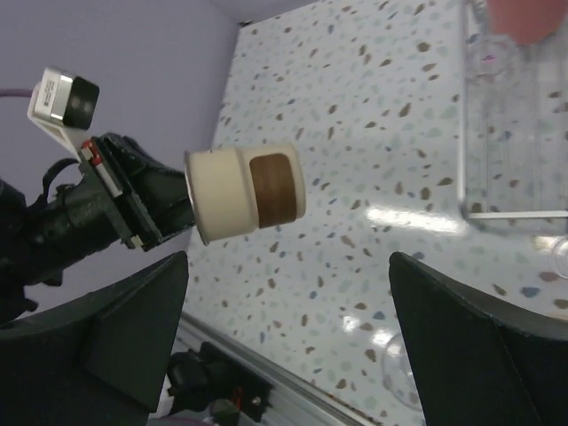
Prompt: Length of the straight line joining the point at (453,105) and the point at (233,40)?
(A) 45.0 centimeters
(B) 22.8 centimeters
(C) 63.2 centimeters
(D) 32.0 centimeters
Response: C

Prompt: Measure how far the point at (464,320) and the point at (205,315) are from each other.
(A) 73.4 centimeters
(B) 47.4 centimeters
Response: A

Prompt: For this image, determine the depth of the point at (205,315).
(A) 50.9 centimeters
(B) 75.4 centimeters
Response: B

